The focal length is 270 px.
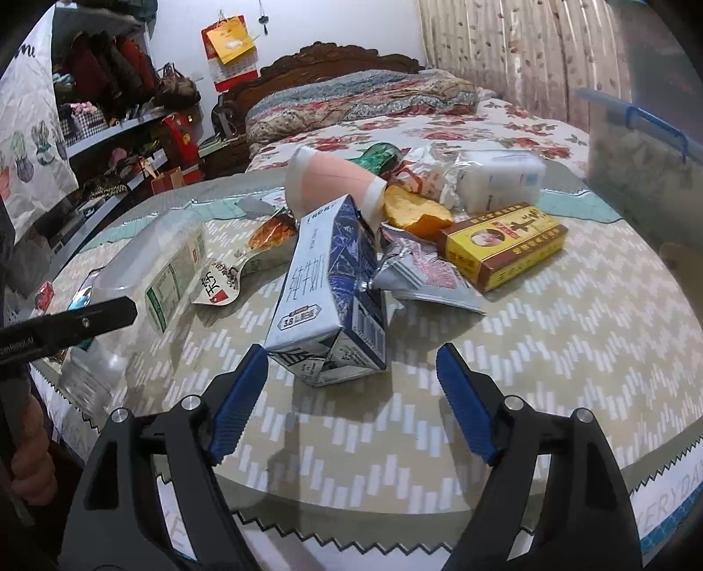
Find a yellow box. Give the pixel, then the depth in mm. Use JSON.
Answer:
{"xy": [501, 241], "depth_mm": 180}

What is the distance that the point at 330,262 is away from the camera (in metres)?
0.13

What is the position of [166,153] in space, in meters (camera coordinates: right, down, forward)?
(-1.367, -0.953, 1.491)

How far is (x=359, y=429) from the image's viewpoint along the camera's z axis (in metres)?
0.12

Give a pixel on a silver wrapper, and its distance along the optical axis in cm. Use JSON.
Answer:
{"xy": [422, 272], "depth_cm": 13.9}

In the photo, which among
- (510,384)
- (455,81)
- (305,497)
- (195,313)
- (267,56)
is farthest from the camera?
(267,56)

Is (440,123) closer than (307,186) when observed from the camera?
No

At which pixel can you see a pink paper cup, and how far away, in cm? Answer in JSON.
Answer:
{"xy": [334, 180], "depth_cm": 21.2}

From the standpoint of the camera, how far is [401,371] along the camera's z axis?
0.476ft

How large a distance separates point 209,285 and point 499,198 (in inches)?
11.59

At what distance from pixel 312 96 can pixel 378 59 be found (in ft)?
2.59

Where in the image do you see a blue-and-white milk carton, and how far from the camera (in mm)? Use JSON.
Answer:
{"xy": [325, 281], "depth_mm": 125}

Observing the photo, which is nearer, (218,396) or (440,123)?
(218,396)

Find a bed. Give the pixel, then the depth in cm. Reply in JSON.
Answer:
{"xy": [395, 123], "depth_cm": 107.1}

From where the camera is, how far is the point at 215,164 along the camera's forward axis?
1.65m

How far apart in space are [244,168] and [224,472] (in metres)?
1.95

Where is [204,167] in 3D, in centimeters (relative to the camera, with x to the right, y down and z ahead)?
(-107.2, -84.3, 164.5)

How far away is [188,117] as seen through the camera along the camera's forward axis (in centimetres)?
159.0

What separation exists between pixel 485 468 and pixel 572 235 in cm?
25.4

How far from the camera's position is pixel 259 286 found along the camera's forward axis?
0.708 ft

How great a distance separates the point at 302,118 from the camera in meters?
1.18

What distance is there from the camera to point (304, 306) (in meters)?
0.12

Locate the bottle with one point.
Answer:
(162,268)
